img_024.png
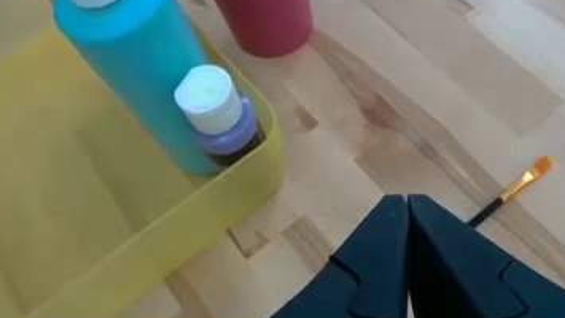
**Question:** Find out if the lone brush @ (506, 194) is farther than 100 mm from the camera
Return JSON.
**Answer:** {"answer": true}

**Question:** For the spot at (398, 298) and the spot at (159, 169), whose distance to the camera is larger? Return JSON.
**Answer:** {"answer": "spot at (159, 169)"}

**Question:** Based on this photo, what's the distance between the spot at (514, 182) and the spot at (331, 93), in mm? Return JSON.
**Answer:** {"answer_mm": 132}

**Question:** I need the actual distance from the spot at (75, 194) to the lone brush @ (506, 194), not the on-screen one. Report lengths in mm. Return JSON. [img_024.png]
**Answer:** {"answer_mm": 269}

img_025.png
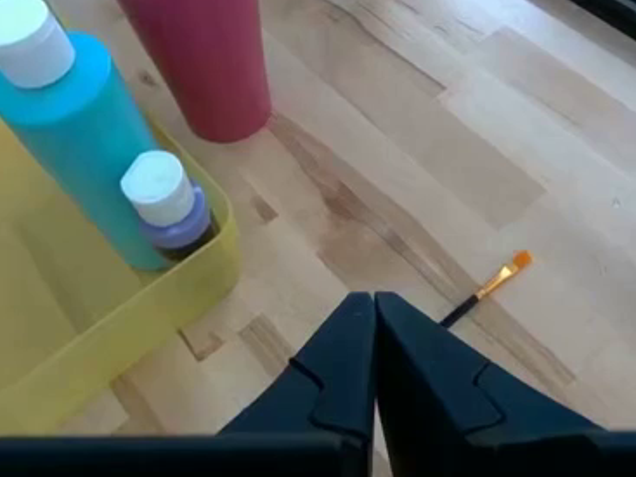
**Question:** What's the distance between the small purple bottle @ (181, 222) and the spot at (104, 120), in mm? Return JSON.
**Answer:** {"answer_mm": 54}

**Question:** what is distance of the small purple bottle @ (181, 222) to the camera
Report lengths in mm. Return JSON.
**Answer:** {"answer_mm": 250}

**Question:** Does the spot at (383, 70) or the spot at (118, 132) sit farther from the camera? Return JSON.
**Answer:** {"answer": "spot at (383, 70)"}

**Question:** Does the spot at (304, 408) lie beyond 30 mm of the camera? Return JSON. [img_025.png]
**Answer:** {"answer": true}

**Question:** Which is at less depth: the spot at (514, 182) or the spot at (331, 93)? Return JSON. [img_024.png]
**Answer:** {"answer": "spot at (514, 182)"}

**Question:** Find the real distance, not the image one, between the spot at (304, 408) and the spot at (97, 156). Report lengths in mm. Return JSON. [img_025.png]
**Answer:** {"answer_mm": 195}

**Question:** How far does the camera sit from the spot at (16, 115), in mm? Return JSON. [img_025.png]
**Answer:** {"answer_mm": 213}

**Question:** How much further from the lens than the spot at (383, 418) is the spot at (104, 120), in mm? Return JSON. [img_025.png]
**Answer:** {"answer_mm": 122}

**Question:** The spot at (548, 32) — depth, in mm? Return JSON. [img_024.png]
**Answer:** {"answer_mm": 335}

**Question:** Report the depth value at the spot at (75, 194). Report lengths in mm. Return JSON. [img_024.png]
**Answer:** {"answer_mm": 356}

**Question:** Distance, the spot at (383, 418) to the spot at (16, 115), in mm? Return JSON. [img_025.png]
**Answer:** {"answer_mm": 187}

